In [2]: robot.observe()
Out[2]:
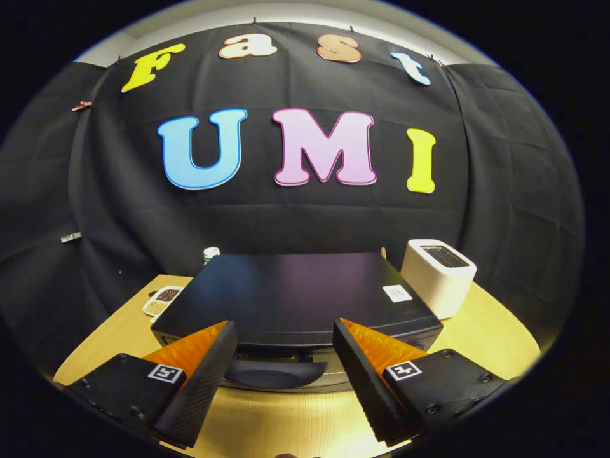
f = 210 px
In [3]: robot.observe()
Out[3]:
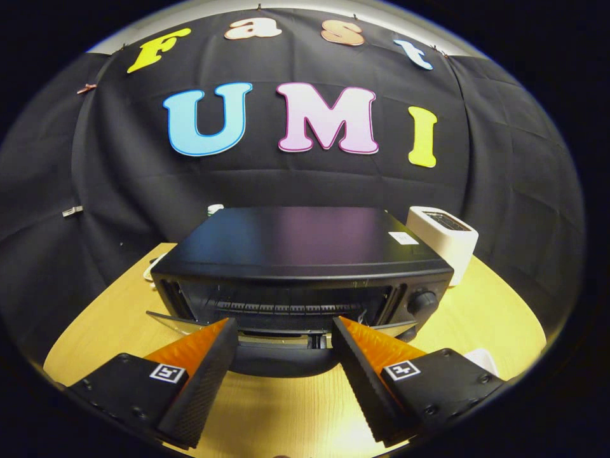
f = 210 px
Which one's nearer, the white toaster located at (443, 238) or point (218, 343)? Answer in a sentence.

For the white toaster located at (443, 238) versus point (218, 343), closer to the camera is point (218, 343).

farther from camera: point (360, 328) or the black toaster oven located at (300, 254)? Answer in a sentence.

Seen from the camera, of point (360, 328) and the black toaster oven located at (300, 254) the further one is the black toaster oven located at (300, 254).

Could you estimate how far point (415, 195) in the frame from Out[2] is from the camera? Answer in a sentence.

The estimated depth of point (415, 195) in the frame from Out[2] from the camera is 79.5 cm.

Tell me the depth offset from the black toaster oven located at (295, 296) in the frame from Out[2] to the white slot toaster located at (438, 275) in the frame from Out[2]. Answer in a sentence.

The distance from the camera to the white slot toaster located at (438, 275) in the frame from Out[2] exceeds that to the black toaster oven located at (295, 296) in the frame from Out[2] by 13.6 cm.

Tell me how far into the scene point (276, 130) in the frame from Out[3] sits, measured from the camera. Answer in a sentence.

Relative to the camera, point (276, 130) in the frame from Out[3] sits at a depth of 65.2 cm.

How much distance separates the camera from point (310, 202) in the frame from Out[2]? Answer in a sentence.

The scene depth at point (310, 202) in the frame from Out[2] is 73.6 cm.

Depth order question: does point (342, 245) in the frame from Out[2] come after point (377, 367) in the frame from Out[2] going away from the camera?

Yes

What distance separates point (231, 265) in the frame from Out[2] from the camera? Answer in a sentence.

The z-distance from the camera to point (231, 265) in the frame from Out[2] is 32.1 cm.

